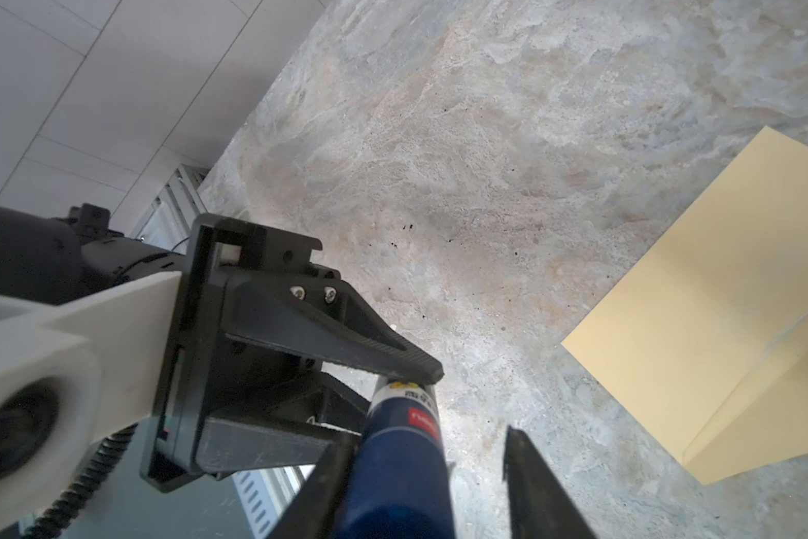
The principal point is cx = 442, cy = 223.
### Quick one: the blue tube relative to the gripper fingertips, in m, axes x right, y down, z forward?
(-0.005, -0.006, -0.026)

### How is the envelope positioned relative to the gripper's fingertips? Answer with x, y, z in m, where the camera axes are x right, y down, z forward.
(0.235, 0.007, 0.149)

